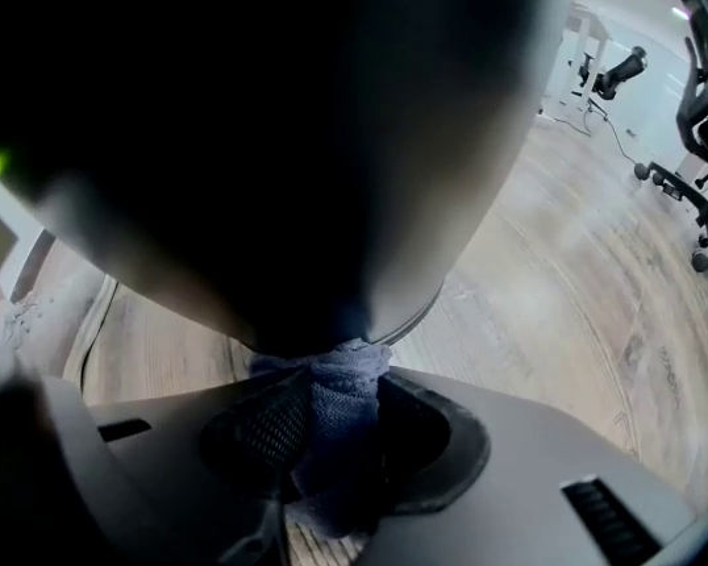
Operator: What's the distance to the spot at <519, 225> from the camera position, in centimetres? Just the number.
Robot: 17.4
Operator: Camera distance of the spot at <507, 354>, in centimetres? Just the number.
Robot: 12.1
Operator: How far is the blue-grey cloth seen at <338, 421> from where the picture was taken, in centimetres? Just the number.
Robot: 8.0
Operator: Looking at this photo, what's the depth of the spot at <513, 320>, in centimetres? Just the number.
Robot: 13.1
